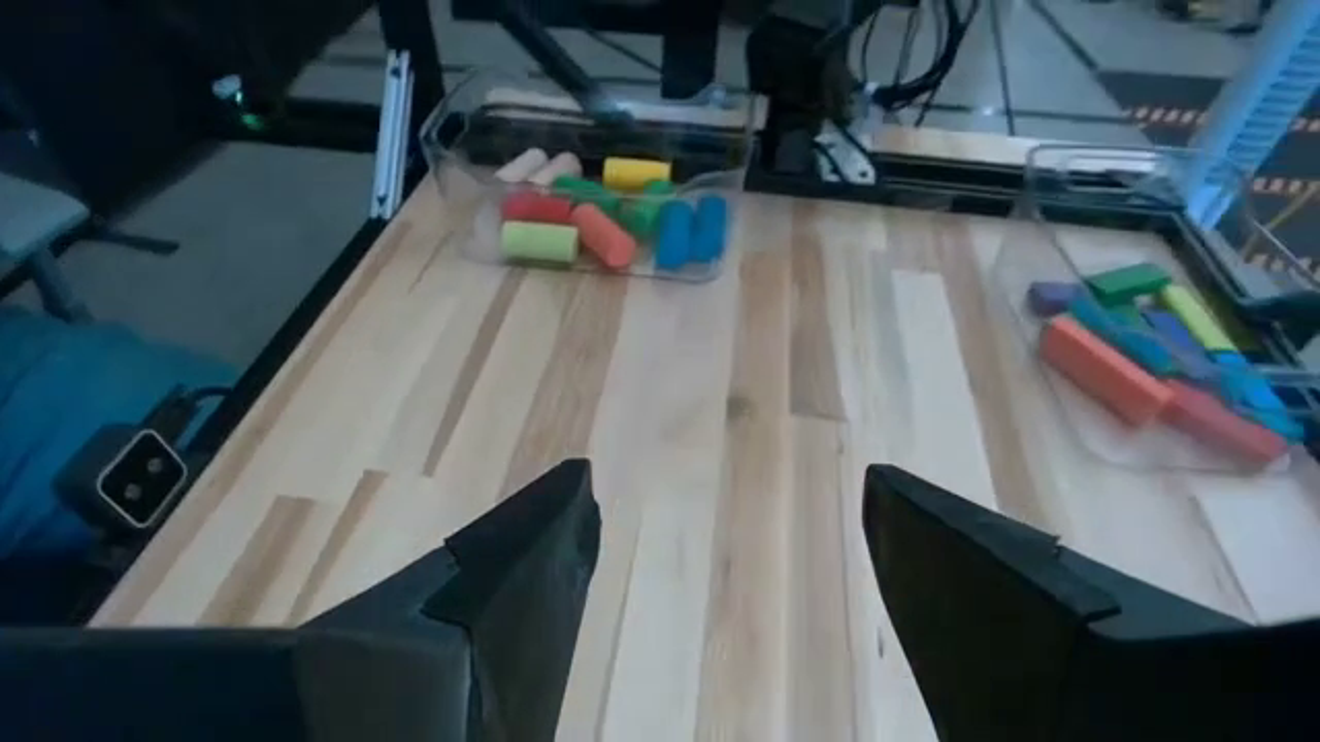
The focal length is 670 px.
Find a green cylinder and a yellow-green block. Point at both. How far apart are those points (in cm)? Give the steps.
Green cylinder: at (543, 244), depth ≈ 55.2 cm
Yellow-green block: at (1180, 299), depth ≈ 54.0 cm
Gap across the image ≈ 52.3 cm
Depth gap = 55.2 - 54.0 = 1.2 cm
Straight-line distance = sqrt(gap across the image^2 + depth gap^2) = sqrt(52.3^2 + 1.2^2) = 52.3 cm
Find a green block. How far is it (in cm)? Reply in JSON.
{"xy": [1120, 285], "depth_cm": 53.1}
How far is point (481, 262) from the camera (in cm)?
57.2
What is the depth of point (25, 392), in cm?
67.9
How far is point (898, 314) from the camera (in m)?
0.55
